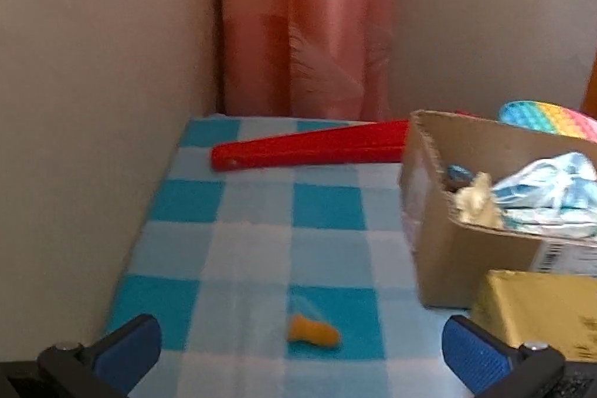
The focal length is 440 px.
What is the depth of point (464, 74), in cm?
106.9
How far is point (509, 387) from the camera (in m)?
0.075
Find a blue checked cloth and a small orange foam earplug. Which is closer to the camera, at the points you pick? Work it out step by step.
Blue checked cloth: pixel (240, 251), depth ~ 28.9 cm
Small orange foam earplug: pixel (301, 328), depth ~ 22.9 cm
Comparison: 22.9 < 28.9
Closer: small orange foam earplug
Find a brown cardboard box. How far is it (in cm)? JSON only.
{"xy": [454, 256], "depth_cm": 22.4}
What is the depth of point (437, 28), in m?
0.996
